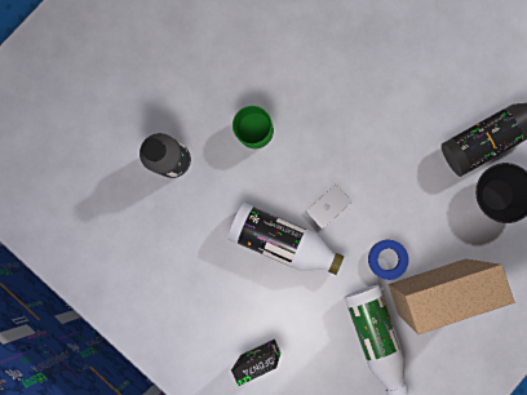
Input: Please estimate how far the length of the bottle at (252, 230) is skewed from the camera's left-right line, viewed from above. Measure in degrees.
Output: 23°.
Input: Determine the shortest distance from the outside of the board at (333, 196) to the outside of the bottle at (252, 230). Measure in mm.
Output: 15 millimeters.
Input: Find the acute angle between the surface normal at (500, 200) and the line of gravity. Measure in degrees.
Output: 1°.
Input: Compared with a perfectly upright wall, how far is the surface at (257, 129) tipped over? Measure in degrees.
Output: 90°.
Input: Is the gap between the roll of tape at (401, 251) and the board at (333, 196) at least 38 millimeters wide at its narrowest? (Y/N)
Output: Y.
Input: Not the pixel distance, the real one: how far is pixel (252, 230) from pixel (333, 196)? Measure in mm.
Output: 136 millimeters.
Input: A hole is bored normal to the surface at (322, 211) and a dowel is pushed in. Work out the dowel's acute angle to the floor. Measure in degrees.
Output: 85°.
